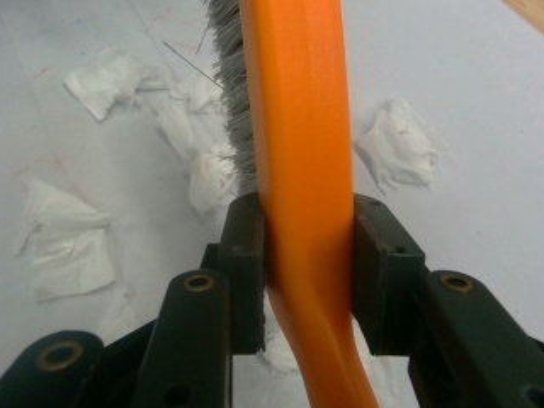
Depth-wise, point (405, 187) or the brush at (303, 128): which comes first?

The brush at (303, 128)

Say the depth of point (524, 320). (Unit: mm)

204 millimetres

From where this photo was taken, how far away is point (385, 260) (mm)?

74 millimetres

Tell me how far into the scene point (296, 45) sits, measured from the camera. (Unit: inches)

3.2 inches

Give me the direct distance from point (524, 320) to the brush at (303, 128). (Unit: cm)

19.6 centimetres

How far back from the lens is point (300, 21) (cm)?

8.1 centimetres

